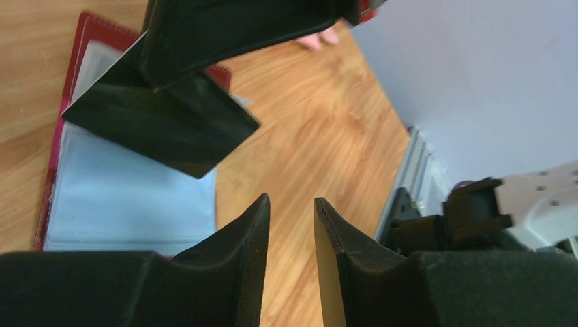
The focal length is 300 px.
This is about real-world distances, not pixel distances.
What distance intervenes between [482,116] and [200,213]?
0.569m

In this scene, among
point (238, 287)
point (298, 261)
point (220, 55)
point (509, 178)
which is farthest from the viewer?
point (509, 178)

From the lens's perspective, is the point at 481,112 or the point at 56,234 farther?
the point at 481,112

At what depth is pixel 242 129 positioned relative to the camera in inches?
6.46

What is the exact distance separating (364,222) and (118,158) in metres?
0.288

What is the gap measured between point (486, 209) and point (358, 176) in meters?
0.150

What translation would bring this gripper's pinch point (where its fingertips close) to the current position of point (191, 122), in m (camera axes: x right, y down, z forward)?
(-0.051, -0.041, -0.001)

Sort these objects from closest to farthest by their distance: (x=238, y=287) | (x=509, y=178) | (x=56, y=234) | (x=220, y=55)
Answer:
(x=238, y=287) < (x=220, y=55) < (x=56, y=234) < (x=509, y=178)

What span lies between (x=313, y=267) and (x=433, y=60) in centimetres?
45.2

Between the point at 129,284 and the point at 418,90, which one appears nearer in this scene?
the point at 129,284

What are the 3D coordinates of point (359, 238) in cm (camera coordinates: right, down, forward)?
(2.0, 2.2, 9.1)

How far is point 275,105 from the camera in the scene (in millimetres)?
317

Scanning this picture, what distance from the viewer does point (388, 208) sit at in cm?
43.2

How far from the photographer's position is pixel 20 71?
6.56 inches

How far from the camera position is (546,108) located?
50.3cm

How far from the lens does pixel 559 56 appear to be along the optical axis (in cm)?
45.5

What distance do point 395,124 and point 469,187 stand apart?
0.240 meters

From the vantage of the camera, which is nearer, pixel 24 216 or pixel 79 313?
pixel 79 313

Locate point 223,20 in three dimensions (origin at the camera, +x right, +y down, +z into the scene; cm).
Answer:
(-2.7, -5.6, 11.2)

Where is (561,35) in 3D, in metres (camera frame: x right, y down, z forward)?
(0.405, -0.198, 0.440)

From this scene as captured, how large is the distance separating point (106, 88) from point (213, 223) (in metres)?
0.122

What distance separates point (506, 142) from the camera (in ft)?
1.854

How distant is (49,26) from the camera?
0.604ft

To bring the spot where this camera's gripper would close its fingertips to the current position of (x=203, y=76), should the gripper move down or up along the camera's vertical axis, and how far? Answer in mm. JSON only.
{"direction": "up", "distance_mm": 59}

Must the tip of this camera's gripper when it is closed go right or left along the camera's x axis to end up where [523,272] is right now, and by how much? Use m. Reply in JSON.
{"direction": "right", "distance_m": 0.027}

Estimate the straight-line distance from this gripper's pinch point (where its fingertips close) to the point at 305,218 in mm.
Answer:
153

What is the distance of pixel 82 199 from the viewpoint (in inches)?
6.27
